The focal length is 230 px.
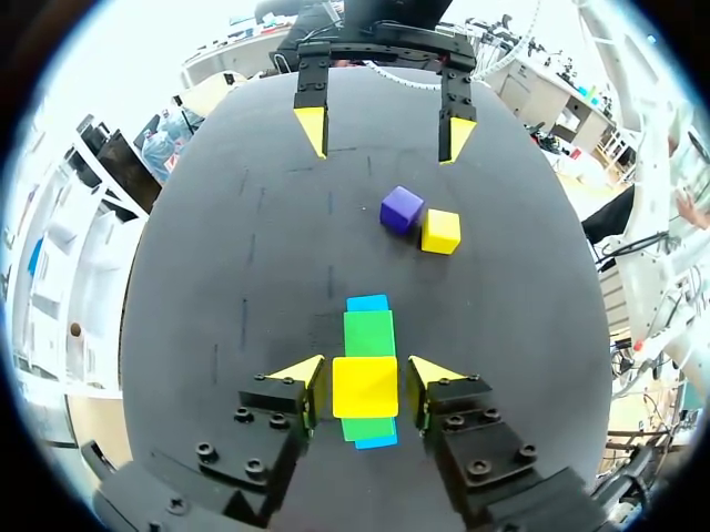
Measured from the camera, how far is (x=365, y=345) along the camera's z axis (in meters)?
0.135

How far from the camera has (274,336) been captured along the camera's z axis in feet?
0.629

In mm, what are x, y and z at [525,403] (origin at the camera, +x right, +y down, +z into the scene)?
(160, 134, 166)

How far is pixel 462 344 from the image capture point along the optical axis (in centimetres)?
19.1

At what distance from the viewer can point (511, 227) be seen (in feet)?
0.788

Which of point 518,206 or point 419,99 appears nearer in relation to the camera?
point 518,206

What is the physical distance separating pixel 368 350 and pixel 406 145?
27.3cm

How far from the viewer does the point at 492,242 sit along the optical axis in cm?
23.1

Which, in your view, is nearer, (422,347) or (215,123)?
(422,347)

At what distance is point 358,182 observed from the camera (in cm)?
25.6

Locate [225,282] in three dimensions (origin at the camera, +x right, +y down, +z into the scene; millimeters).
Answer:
(-143, 11, 209)

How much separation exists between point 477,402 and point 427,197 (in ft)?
0.749

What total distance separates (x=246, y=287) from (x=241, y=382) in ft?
0.303

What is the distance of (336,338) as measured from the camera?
7.59 inches

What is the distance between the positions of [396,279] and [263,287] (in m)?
0.126

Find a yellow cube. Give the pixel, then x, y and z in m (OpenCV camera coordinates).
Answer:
[365, 386], at (0.000, 0.054, 0.100)

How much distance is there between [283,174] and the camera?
0.262 meters

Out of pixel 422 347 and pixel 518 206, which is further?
pixel 518 206
